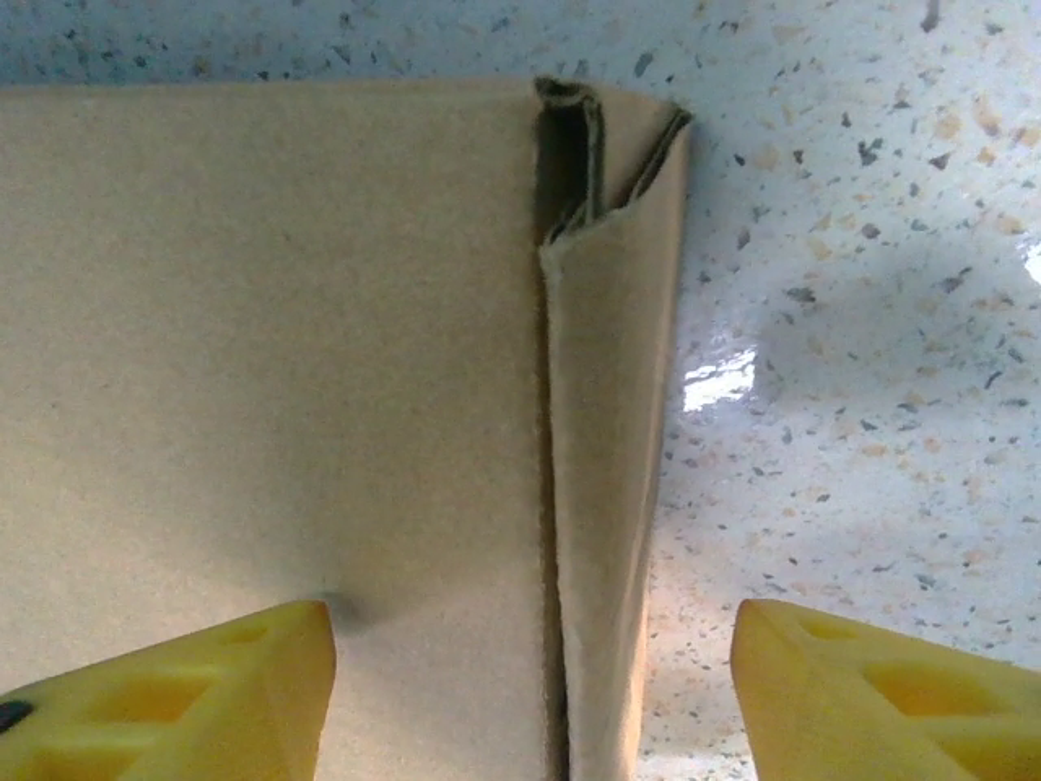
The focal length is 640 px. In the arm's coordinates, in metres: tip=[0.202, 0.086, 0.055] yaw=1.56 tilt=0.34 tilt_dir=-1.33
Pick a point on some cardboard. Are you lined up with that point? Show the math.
Cardboard: pixel (337, 334)
Spot straight below the gripper: (541, 610)
Gap right in the image: about -0.029 m
Gap up in the image: about 0.041 m
Image right, in the arm's axes = (cos(yaw), sin(yaw)) = (cos(1.56), sin(1.56)) = (0.011, 1.000)
Image up, in the arm's axes = (-sin(yaw), cos(yaw)) = (-1.000, 0.011)
Move = gap right * image right + gap up * image up = -0.029 * (0.011, 1.000) + 0.041 * (-1.000, 0.011) = (-0.041, -0.029) m
New position = tip + move = (0.202, 0.086) + (-0.041, -0.029) = (0.161, 0.057) m
Distance to move = sqrt((-0.041)^2 + (-0.029)^2) = 0.050 m
Lined up (within 0.02 m)? 0.050 >= 0.02, so no
